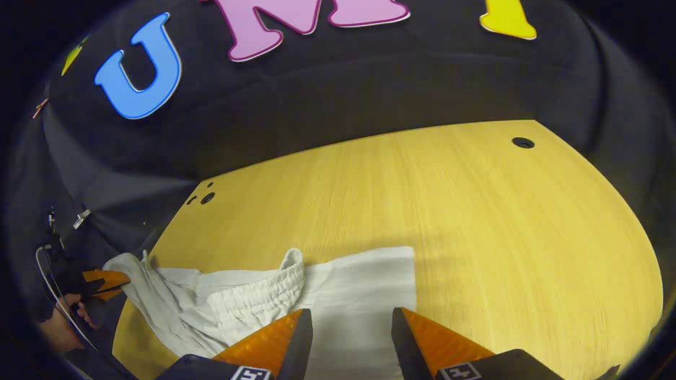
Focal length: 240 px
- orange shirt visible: No
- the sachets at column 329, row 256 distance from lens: Not in this picture
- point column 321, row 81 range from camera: 0.422 meters
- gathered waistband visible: Yes
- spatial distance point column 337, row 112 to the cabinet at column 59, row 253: Not in view
